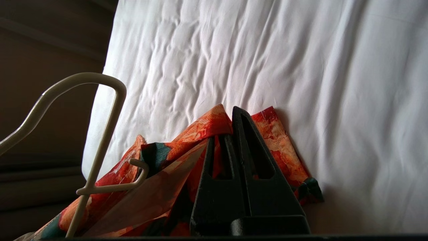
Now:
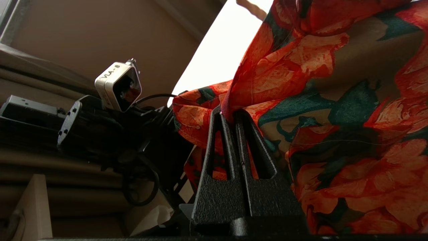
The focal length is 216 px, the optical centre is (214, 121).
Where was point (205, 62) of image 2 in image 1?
[96, 115]
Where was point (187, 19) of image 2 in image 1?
[99, 53]
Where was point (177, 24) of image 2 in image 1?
[90, 61]
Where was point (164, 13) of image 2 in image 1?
[68, 54]
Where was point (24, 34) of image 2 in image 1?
out of view
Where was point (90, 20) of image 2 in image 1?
out of view
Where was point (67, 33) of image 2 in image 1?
out of view
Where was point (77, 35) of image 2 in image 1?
out of view
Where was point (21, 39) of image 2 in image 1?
out of view
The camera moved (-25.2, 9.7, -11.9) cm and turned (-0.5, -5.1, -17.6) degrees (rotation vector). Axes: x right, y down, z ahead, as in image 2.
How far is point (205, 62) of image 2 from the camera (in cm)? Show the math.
In image 1: (96, 115)
Lens distortion: small
Corrected for the turn = (96, 115) rotated by (0.5, 5.1, 17.6) degrees = (127, 82)
Shift in x = 127 - 205 = -78 px
Pixels from centre = 127 - 214 = -87 px
Depth = (focal length * move right - pixels from centre * move ahead) / shift = (216 * (-25.2) - (-87) * (-11.9)) / (-78) = (-5443.2 - 1035.3) / (-78) = -6478.5 / (-78) = 83.1 cm
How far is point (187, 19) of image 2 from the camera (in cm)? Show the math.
In image 1: (99, 53)
Lens distortion: small
Corrected for the turn = (99, 53) rotated by (0.5, 5.1, 17.6) degrees = (147, 26)
Shift in x = 147 - 187 = -40 px
Pixels from centre = 147 - 214 = -67 px
Depth = (focal length * move right - pixels from centre * move ahead) / shift = (216 * (-25.2) - (-67) * (-11.9)) / (-40) = (-5443.2 - 797.3) / (-40) = -6240.5 / (-40) = 156.0 cm
